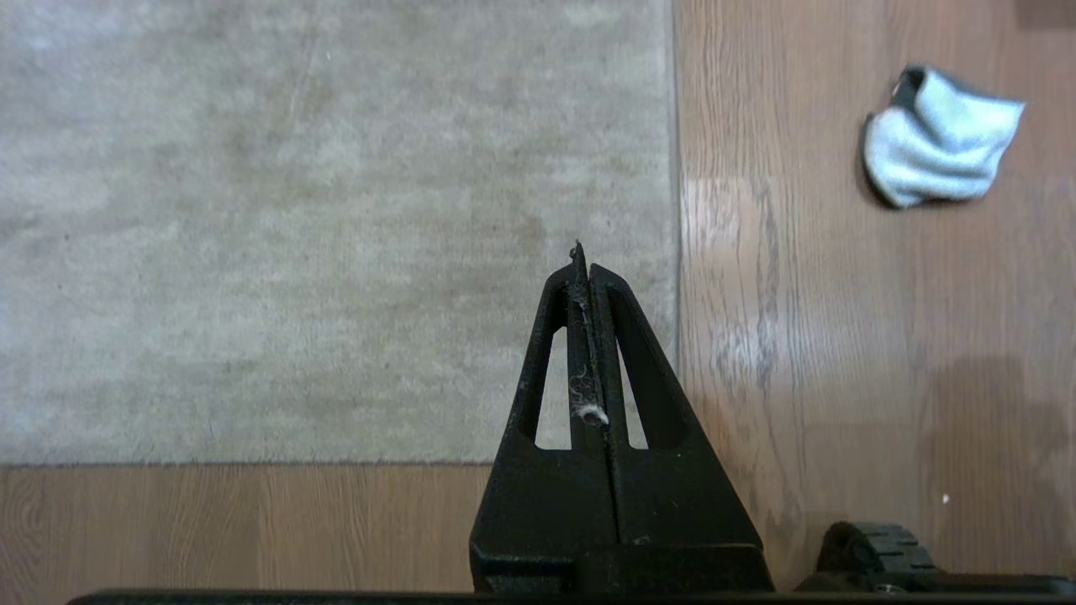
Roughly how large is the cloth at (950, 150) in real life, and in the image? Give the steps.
Real size ~ 15.3 cm
Edge pixels: (866, 119), (998, 169)
Size in the image = sqrt((998 - 866)**2 + (169 - 119)**2) = 141 px
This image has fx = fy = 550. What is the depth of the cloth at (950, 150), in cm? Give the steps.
Depth = focal length * real size / size in the image = 550 * 15.3 / 141 = 59.7 cm
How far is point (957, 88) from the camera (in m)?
0.633
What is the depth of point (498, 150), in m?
0.654
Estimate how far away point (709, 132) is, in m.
0.660
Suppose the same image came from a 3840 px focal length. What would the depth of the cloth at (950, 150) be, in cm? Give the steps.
Depth = focal length * real size / size in the image = 3840 * 15.3 / 141 = 416.7 cm
